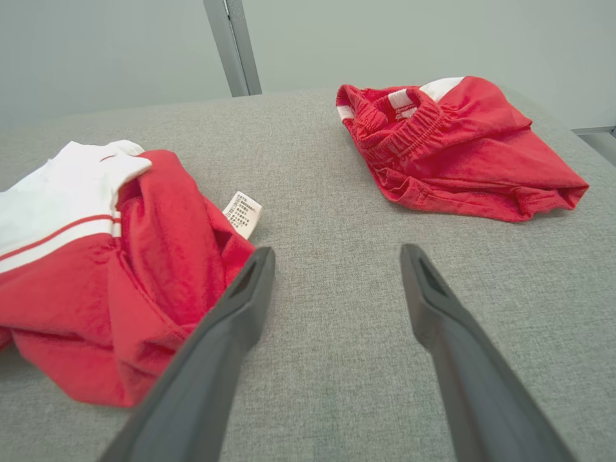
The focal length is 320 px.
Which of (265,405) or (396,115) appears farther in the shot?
(396,115)

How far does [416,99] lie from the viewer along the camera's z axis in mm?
234

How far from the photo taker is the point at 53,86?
2.283 feet

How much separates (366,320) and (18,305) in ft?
0.555

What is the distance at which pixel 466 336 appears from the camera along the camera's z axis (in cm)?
6.9

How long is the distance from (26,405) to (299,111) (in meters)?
0.325

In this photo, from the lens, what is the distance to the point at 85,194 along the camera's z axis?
0.600ft

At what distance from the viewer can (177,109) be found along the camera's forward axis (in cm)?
40.7

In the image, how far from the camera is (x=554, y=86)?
691mm

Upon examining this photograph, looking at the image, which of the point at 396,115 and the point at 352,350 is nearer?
the point at 352,350

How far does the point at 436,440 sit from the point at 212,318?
0.409 feet

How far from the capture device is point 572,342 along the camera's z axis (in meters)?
0.154

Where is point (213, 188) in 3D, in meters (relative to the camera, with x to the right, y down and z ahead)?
(-0.076, -0.034, 0.260)

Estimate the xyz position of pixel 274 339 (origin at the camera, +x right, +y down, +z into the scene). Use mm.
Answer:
(-18, 59, 174)

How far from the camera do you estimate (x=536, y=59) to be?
2.136 feet

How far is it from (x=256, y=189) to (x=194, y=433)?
0.209m

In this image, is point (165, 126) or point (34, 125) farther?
point (34, 125)

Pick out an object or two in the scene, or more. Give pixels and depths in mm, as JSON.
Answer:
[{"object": "white care label", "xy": [242, 214], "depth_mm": 210}, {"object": "elastic waistband", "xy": [417, 135], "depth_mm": 197}]
